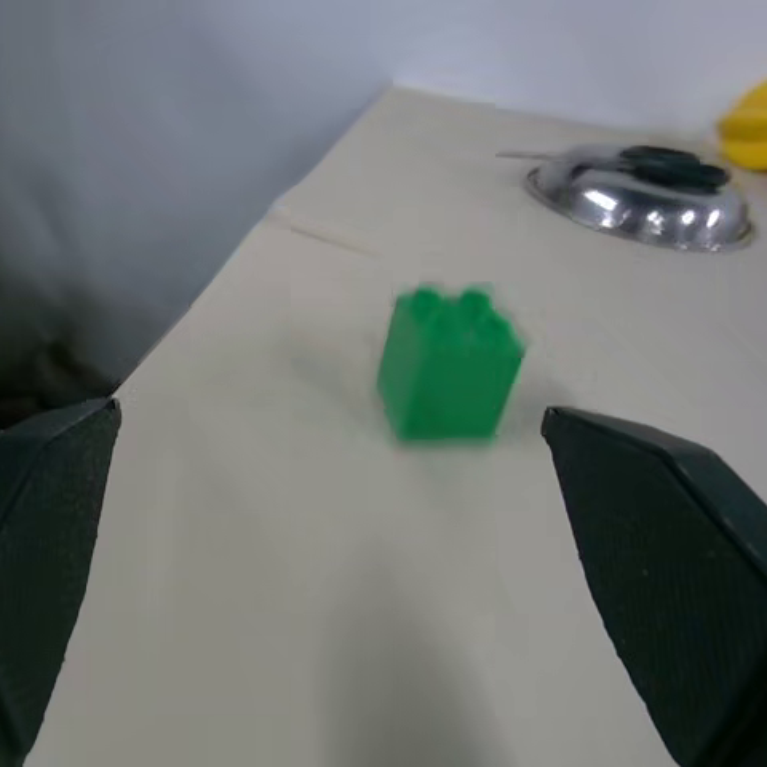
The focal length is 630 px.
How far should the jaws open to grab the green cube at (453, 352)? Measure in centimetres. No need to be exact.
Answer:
Around 5 cm, I'd say.
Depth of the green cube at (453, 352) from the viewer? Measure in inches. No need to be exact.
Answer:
About 8 in.
